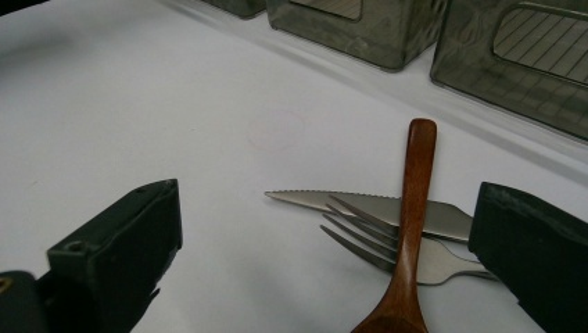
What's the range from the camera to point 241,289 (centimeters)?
I'd say 13.7 cm.
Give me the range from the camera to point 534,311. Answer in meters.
Somewhere near 0.067 m.
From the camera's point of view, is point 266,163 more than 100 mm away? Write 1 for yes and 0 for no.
1
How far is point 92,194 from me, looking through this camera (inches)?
Approximately 7.4 in.
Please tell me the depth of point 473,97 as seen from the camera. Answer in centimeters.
It's 19.8 cm away.
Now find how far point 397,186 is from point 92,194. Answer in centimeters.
It comes to 18.3 cm.
